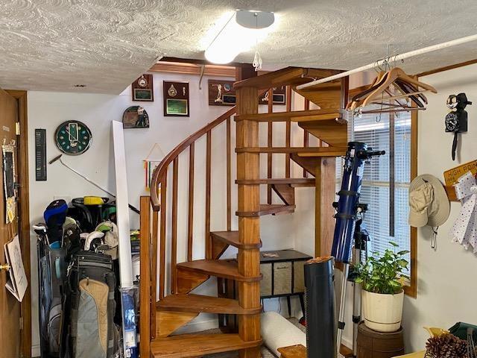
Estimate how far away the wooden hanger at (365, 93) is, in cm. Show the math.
Opposite edges: (347, 109), (388, 73)
Real span ≈ 25.9 cm
Span in pixels = sqrt((388 - 347)^2 + (109 - 73)^2) = 55 px
Focal length ≈ 450 px
Distance = focal length * real span / span in pixels = 450 * 25.9 / 55 = 211.9 cm
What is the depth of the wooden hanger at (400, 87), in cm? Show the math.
Opposite edges: (352, 98), (437, 92)
Real span ≈ 38.6 cm
Span in pixels = sqrt((437 - 352)^2 + (98 - 92)^2) = 85 px
Distance = focal length * real span / span in pixels = 450 * 38.6 / 85 = 204.4 cm
